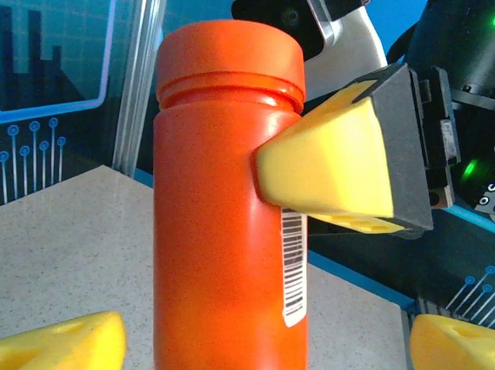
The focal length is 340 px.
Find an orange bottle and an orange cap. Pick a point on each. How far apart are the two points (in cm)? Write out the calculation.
Orange bottle: at (230, 325), depth ≈ 9.1 cm
Orange cap: at (230, 49), depth ≈ 9.2 cm
Difference in the image plane ≈ 7.5 cm
Depth difference = 9.2 - 9.1 = 0.1 cm
Distance = √(difference in the image plane² + depth difference²) = √(7.5² + 0.1²) = 7.5 cm
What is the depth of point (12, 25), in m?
0.44
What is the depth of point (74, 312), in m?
0.43
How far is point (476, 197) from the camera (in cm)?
21.4
